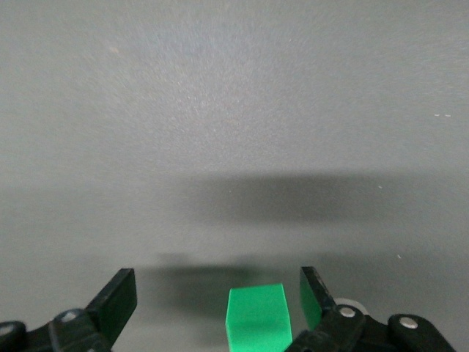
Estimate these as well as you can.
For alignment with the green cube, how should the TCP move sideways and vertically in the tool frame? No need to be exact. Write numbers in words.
two centimetres right / one centimetre down
